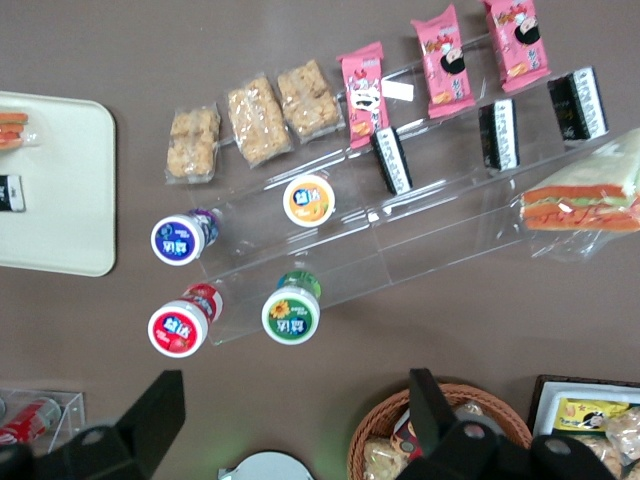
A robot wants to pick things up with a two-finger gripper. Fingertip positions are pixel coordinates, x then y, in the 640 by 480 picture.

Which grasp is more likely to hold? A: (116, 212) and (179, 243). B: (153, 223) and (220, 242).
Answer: B

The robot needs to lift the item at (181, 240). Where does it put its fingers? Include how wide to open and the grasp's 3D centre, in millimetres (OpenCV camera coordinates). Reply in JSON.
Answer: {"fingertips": [[170, 207], [201, 264]], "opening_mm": 75, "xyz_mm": [-163, -5, 452]}

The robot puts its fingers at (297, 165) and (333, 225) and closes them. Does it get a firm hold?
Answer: Yes

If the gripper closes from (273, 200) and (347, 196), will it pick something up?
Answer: Yes

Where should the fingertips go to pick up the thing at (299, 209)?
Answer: [[285, 177], [336, 220]]

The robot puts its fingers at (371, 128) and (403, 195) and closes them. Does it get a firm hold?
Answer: Yes

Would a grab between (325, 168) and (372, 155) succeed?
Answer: No

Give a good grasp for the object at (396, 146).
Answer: [[368, 169], [410, 153]]

